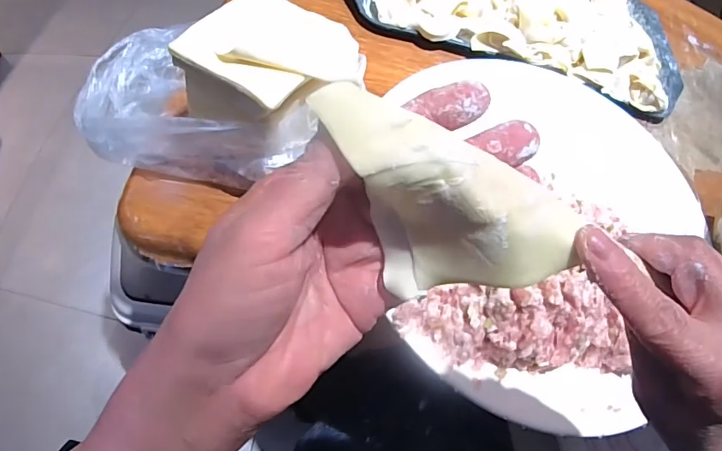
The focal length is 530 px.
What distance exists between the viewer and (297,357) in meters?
0.183

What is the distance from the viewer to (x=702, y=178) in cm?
52.0

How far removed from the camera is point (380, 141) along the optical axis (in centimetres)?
15.7

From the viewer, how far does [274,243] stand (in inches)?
6.16

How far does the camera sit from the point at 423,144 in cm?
15.8

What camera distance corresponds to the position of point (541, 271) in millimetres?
173

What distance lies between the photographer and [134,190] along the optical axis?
1.294ft

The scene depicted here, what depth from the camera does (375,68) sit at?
1.648 ft

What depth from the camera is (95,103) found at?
17.07 inches
